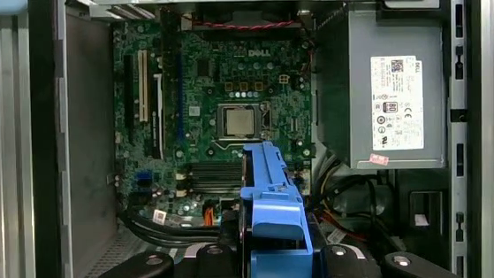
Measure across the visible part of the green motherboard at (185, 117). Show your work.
True size ≈ 24.2 cm
Endpoints: (114, 119), (311, 116)
Apparent size = √((311 − 114)² + (119 − 116)²) = 197 px
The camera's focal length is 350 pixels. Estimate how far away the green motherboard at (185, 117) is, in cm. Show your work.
Distance from the camera = focal length × true size ÷ apparent size = 350 × 24.2 ÷ 197 = 43.0 cm
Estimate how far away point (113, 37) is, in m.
0.430
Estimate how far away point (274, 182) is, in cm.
15.9
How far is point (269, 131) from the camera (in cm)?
42.9
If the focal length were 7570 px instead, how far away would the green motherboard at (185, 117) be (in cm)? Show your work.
Distance from the camera = focal length × true size ÷ apparent size = 7570 × 24.2 ÷ 197 = 929.9 cm
